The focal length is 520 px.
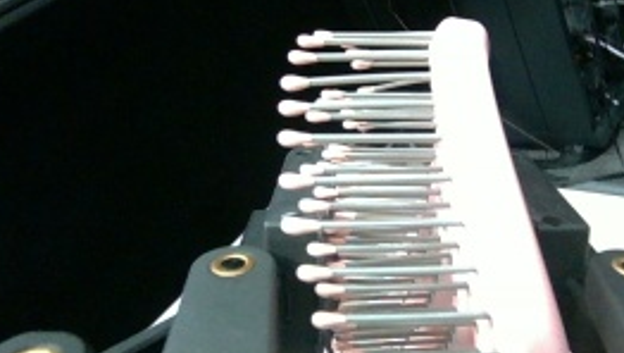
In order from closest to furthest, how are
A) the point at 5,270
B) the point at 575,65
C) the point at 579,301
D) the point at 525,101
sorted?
the point at 579,301
the point at 5,270
the point at 575,65
the point at 525,101

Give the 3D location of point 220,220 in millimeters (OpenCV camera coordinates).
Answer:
(-195, 94, 1151)

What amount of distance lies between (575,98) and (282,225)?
4.243 feet

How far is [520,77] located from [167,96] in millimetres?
825

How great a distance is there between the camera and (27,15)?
859 millimetres

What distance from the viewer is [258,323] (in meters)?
0.063

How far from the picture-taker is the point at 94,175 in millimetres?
991

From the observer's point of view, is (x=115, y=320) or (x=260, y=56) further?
(x=260, y=56)

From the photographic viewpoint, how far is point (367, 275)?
7.8cm

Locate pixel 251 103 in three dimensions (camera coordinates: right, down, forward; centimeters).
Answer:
(-13.2, -16.3, 115.6)

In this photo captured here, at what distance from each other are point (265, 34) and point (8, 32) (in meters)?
0.491

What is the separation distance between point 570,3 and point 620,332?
132.3 centimetres

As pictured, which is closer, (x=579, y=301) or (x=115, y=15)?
(x=579, y=301)

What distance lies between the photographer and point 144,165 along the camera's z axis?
40.99 inches

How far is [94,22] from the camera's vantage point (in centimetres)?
94.0

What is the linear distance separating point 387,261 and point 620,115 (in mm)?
1447

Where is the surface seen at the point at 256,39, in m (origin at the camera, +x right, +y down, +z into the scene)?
(-0.121, -0.304, 1.140)

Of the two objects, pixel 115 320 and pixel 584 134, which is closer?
pixel 115 320

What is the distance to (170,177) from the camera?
1074 millimetres

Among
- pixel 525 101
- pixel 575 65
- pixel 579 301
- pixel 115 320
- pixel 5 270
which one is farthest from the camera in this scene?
pixel 525 101

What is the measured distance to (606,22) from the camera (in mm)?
1250

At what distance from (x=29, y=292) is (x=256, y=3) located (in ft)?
2.322

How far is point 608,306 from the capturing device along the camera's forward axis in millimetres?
63
